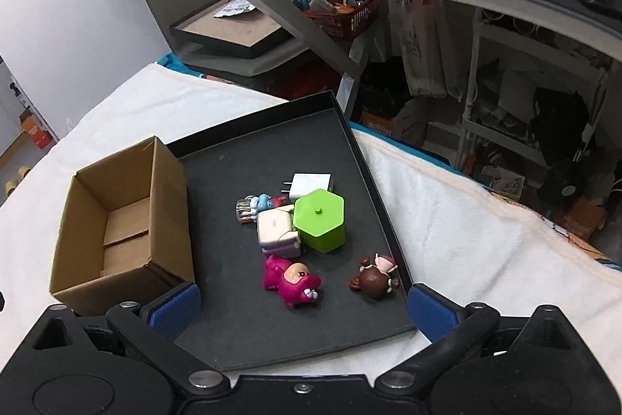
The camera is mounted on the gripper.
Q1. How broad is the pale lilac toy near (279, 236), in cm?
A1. approx. 4.0 cm

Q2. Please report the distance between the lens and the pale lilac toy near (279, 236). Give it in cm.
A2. approx. 32.3 cm

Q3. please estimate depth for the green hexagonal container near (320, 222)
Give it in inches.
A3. approx. 12.5 in

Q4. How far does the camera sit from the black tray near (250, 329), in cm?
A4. approx. 31.3 cm

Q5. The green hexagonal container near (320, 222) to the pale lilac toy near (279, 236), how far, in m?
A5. approx. 0.044 m

